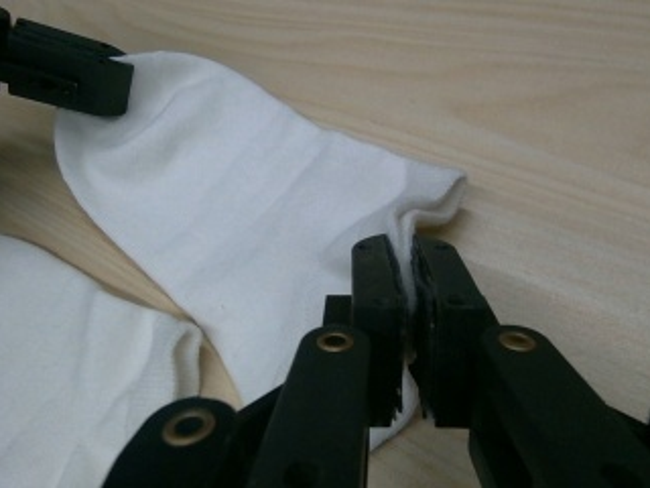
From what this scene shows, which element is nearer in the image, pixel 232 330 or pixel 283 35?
pixel 232 330

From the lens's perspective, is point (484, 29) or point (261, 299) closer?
point (261, 299)

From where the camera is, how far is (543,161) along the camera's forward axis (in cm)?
13.3

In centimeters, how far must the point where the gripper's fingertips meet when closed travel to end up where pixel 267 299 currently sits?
3.8

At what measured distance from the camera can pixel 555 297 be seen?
0.11m

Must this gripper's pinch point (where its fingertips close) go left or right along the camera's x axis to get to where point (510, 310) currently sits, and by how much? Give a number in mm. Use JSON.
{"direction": "right", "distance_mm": 32}

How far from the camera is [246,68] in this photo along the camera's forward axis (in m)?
0.20

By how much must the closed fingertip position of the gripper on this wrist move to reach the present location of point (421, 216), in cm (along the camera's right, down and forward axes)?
(0.8, -1.4, 0.5)

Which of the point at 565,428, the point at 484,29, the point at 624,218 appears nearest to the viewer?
the point at 565,428

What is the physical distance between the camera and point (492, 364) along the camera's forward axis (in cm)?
6.4

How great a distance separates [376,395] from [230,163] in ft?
0.40

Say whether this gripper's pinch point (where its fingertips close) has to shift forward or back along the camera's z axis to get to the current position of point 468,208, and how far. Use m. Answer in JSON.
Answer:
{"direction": "forward", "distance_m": 0.018}

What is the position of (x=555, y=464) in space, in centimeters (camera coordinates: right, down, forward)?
(2.5, 2.4, 4.6)

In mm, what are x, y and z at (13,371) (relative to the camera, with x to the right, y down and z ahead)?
(-105, 43, 158)

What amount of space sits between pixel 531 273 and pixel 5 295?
18.6 cm

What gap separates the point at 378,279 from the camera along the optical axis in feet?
0.27

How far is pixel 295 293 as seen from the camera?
0.402 feet

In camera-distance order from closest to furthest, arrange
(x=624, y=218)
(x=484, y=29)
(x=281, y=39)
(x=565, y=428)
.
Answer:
(x=565, y=428) → (x=624, y=218) → (x=484, y=29) → (x=281, y=39)

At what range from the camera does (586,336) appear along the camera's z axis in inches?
4.18

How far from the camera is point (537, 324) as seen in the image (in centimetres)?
11.1

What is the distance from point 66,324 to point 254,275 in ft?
0.25

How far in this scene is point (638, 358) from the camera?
0.10m

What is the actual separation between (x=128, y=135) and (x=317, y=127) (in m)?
0.08

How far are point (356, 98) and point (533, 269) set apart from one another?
9.4 centimetres

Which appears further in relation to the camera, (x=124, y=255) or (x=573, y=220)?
(x=124, y=255)

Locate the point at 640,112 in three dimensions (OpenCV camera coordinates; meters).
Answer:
(0.099, -0.041, 0.130)

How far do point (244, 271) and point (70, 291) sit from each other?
0.07 metres
